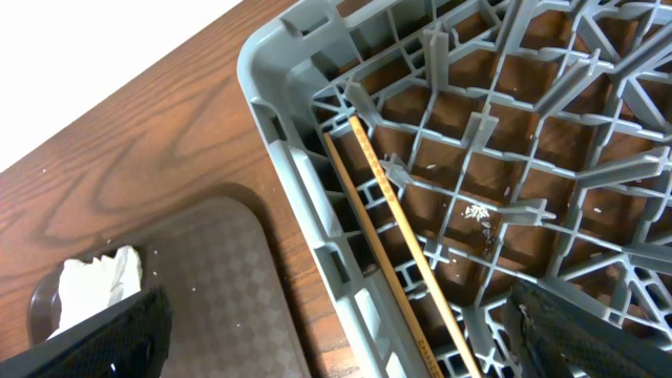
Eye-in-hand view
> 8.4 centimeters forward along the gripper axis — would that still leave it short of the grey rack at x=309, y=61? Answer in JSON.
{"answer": true}
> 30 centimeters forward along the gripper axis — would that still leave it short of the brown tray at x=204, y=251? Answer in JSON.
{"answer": false}
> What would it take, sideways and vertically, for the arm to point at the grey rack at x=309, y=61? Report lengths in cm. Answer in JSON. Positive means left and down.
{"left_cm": 1.8, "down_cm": -5.2}
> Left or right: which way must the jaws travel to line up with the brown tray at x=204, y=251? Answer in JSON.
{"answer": "left"}
